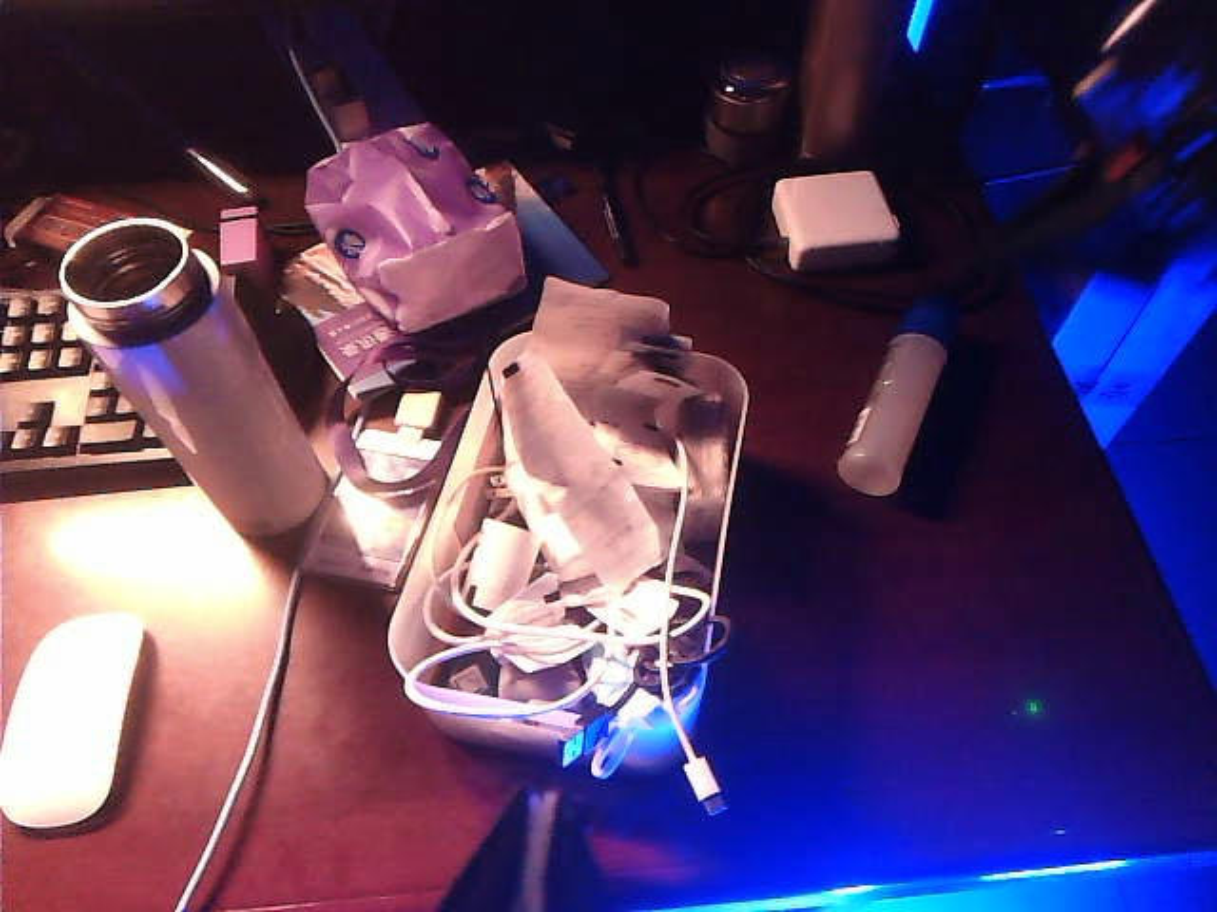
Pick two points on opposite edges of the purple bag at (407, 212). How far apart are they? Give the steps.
True span ≈ 14.1 cm
Endpoints: (358, 141), (475, 309)
Apparent span = √((475 - 358)² + (309 - 141)²) = 205 px
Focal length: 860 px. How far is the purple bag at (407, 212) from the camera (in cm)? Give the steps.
Distance = focal length · true span / apparent span = 860 · 14.1 / 205 = 59.2 cm
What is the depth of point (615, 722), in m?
0.378
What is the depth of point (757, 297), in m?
0.638
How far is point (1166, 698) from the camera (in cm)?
47.2
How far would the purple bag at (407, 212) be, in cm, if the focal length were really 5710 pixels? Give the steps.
Distance = focal length · true span / apparent span = 5710 · 14.1 / 205 = 392.7 cm
